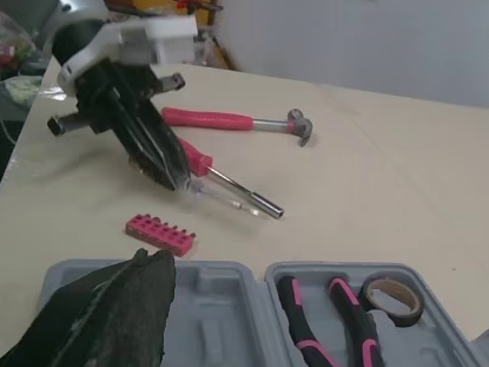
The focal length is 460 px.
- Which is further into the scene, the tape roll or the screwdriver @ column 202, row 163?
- The screwdriver is further.
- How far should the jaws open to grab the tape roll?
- About 4.2cm across.
